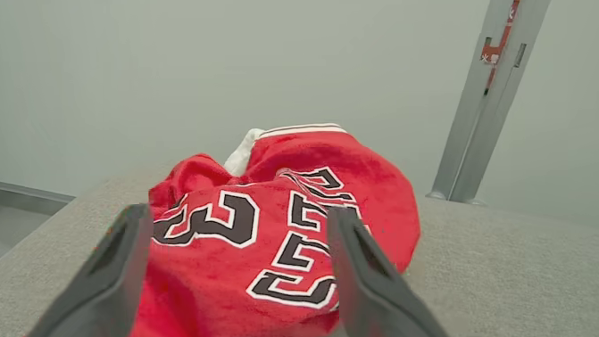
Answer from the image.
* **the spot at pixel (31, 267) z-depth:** 309 mm
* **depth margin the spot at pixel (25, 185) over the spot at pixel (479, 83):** 185 mm
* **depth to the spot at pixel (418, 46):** 725 mm
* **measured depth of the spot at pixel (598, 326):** 324 mm
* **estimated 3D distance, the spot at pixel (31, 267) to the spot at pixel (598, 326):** 416 mm
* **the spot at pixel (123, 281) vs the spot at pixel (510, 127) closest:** the spot at pixel (123, 281)
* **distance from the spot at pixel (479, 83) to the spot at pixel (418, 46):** 111 mm
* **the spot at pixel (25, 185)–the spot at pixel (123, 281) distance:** 1037 mm
